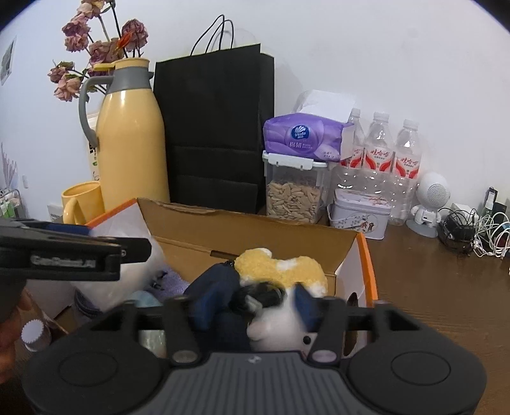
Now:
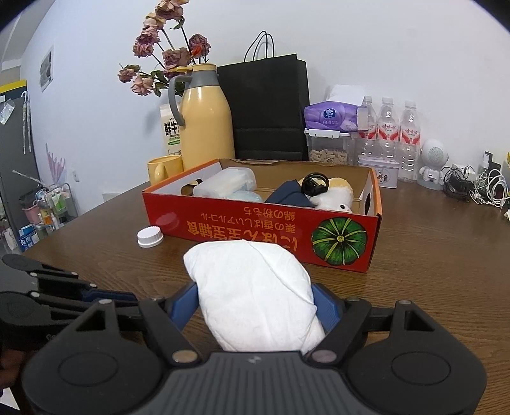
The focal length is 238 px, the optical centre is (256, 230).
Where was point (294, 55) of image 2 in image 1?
[256, 46]
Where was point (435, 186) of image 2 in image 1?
[429, 231]
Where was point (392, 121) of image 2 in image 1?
[385, 145]
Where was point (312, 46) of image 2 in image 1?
[286, 38]
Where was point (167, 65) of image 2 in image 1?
[93, 61]
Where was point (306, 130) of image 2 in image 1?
[265, 154]
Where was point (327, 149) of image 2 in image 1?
[293, 183]
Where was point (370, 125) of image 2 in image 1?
[355, 150]
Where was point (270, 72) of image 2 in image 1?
[223, 70]
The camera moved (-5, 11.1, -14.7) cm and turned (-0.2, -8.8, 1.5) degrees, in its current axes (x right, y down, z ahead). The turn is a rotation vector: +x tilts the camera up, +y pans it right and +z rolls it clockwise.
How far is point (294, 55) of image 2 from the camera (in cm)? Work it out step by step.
Match in image 1: (256, 46)
Lens distortion: too large to triangulate
Depth ≈ 45.7 cm
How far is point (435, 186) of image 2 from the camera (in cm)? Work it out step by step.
Match in image 1: (429, 231)
Lens distortion: too large to triangulate
Depth ≈ 50.0 cm
